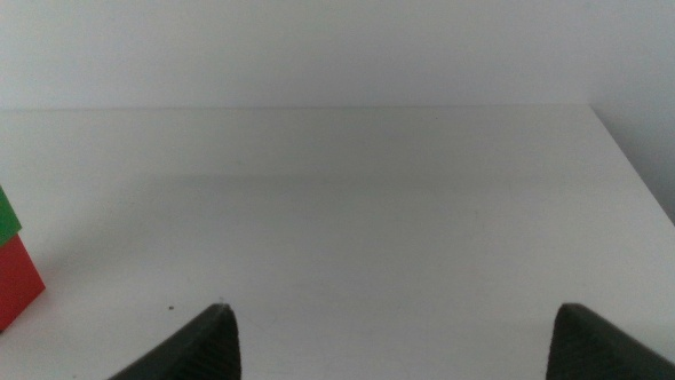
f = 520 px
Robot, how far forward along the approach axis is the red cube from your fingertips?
20.7 cm

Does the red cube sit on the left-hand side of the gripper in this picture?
Yes

